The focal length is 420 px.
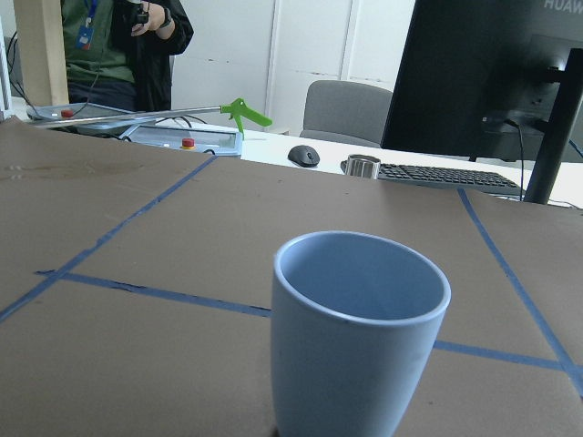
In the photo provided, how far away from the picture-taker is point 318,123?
2.181 metres

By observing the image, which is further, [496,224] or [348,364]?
[496,224]

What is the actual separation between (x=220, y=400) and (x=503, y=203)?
553mm

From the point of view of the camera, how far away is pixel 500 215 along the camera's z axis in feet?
1.951

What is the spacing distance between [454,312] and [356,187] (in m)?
0.314

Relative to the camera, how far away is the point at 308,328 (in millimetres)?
163

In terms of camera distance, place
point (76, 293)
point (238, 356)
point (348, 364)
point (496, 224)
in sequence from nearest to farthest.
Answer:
1. point (348, 364)
2. point (238, 356)
3. point (76, 293)
4. point (496, 224)

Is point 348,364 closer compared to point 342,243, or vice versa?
point 348,364

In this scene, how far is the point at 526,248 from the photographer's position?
1.635 feet

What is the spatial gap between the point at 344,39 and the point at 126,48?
1.260 metres

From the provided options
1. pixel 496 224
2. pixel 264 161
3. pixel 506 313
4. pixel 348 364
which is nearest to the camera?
pixel 348 364

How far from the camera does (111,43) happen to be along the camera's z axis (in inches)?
62.71

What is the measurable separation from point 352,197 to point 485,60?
1.138 feet

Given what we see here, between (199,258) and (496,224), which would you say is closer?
(199,258)

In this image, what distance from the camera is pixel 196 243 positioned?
0.418 metres

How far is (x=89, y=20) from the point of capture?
5.112ft

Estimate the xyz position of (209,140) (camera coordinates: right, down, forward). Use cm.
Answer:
(-21.8, -20.0, 110.0)

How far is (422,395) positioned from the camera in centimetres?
26.5

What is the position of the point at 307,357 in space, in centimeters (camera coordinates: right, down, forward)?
(0.6, 5.6, 16.9)

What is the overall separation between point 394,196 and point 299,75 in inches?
79.91

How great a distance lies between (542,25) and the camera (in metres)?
0.692

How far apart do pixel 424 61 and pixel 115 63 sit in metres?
1.320

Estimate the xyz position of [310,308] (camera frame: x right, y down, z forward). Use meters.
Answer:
(0.007, 0.035, 0.159)
